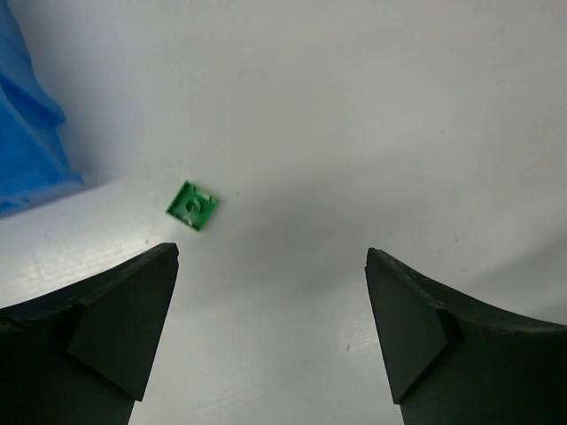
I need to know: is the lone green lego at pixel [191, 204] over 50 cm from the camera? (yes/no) no
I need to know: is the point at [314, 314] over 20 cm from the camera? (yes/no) yes
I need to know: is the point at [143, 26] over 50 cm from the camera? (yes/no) no
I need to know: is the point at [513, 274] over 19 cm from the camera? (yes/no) yes
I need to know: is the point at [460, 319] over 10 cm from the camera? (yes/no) no
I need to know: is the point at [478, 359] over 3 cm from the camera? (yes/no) yes
